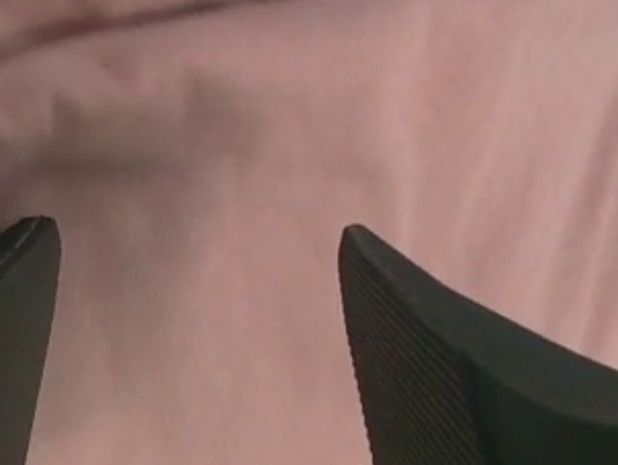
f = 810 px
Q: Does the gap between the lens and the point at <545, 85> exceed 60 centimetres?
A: nope
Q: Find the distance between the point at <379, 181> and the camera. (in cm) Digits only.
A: 20.3
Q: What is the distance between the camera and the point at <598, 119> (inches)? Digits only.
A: 10.6
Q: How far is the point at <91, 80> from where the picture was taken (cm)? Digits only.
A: 13.8
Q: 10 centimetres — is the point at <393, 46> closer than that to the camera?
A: nope
